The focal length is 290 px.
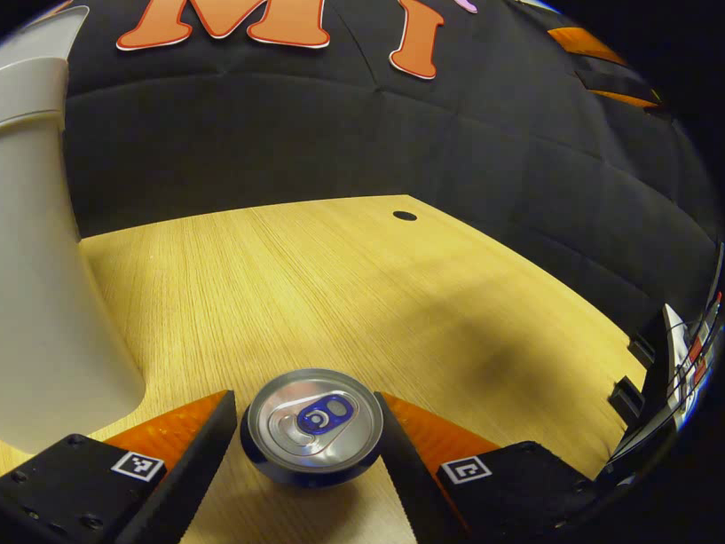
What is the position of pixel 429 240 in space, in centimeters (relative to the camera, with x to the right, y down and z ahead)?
(13.5, -6.9, 54.7)

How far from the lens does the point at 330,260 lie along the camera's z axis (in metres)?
0.442

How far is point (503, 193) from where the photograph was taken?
2.641 feet

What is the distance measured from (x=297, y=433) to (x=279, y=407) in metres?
0.017

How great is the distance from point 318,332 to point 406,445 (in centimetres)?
21.9

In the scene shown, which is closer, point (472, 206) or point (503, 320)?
point (503, 320)

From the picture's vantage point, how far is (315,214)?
1.922 ft

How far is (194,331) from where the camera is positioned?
10.50 inches

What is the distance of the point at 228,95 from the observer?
0.352 metres

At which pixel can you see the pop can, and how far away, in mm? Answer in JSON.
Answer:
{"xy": [312, 426], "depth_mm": 108}

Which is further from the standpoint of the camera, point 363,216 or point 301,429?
point 363,216

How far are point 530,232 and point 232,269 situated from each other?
0.913 m

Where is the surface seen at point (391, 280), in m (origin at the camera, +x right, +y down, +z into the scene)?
(0.043, 0.014, 0.412)

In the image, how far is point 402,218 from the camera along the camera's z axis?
2.049ft

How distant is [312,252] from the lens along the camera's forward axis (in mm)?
454

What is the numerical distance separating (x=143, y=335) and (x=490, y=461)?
34.0cm

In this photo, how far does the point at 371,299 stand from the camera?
368mm

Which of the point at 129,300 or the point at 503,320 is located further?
the point at 503,320
